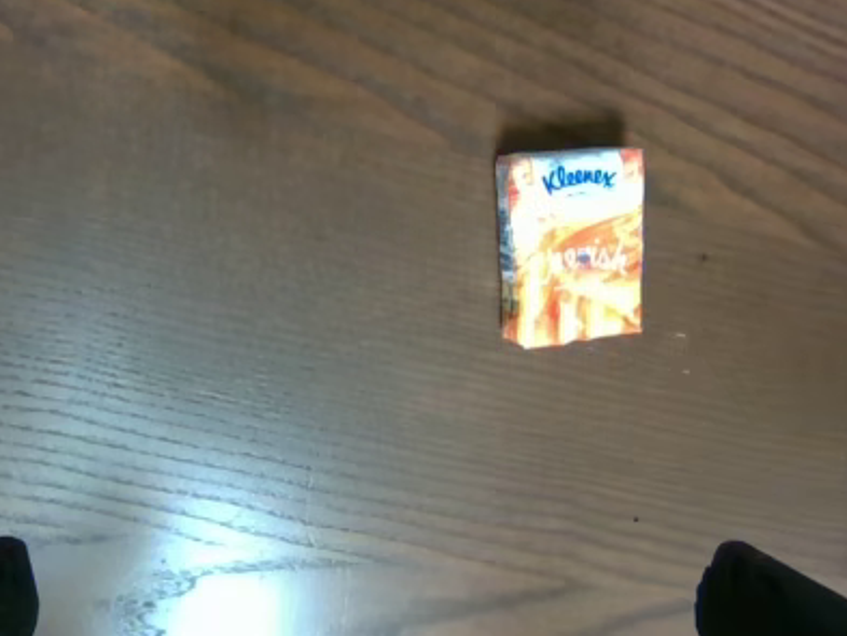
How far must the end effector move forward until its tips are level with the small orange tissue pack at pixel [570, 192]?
Roughly 18.7 centimetres

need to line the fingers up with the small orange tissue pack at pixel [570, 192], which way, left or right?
Right

